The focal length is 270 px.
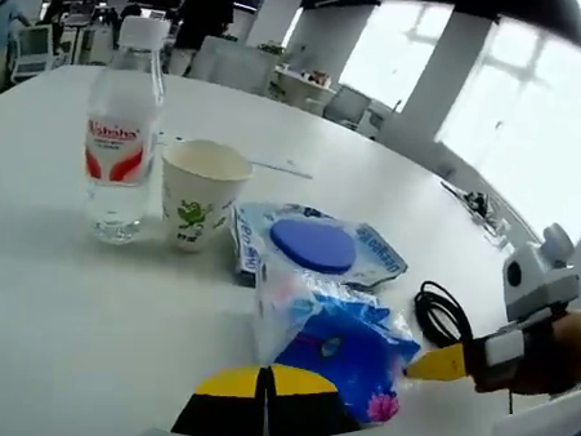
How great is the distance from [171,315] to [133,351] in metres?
0.041

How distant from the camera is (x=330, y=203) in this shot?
0.424 metres

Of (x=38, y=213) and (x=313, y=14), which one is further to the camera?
(x=313, y=14)

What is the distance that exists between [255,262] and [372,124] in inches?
115.44

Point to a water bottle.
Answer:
(121,133)

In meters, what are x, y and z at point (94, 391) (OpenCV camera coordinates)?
(-0.114, 0.099, 0.104)

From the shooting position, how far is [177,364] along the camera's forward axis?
0.145 meters

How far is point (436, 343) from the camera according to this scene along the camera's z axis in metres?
0.266

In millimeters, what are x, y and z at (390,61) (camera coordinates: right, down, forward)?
(1393, -2145, 3086)

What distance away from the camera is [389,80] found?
3.106 meters

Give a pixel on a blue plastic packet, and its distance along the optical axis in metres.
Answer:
(340, 352), 0.152 metres

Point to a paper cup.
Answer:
(200, 191)

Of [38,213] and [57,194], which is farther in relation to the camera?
[57,194]

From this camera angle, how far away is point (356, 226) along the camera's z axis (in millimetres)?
381

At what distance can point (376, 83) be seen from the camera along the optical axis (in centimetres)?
331.3

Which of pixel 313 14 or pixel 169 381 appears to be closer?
pixel 169 381

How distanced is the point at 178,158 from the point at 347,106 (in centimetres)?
295.8

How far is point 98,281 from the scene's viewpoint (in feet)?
0.532

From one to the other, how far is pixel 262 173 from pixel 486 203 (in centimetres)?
139.4

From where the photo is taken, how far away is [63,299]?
136 mm
